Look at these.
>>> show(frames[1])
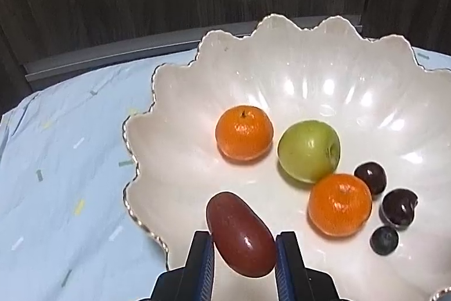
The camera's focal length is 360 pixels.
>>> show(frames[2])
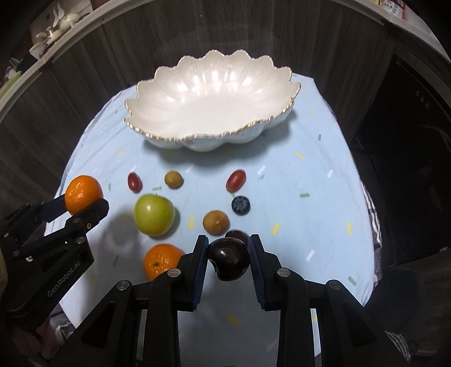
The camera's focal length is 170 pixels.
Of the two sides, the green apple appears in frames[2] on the left.
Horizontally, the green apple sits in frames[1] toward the right.
